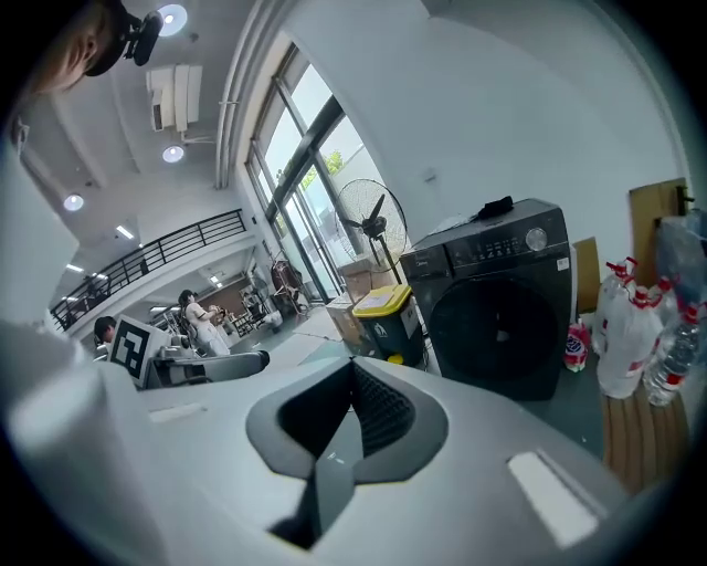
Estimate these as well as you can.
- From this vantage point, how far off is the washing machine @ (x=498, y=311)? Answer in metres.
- 0.46 meters.
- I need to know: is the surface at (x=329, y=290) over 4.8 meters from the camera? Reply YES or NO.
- NO.
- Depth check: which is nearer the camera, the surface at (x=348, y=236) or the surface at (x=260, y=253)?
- The surface at (x=348, y=236).
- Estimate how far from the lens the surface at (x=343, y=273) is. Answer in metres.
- 2.03 meters.
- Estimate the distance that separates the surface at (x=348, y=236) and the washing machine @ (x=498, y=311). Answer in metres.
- 2.16 meters.
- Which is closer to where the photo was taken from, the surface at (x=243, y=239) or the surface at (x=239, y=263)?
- The surface at (x=243, y=239).
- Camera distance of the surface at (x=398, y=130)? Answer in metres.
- 1.07 meters.
